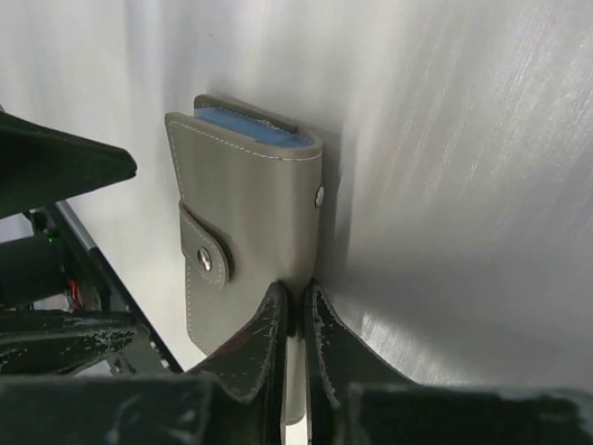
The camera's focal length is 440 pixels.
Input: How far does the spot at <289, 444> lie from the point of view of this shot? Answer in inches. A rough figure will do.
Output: 3 inches
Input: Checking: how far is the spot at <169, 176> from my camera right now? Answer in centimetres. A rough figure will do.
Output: 23 centimetres
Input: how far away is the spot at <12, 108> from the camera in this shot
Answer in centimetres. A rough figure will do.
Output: 51 centimetres
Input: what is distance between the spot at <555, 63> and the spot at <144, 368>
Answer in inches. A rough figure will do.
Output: 14 inches
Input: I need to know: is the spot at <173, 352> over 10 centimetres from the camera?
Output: Yes
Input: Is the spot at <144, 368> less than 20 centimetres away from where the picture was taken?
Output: No
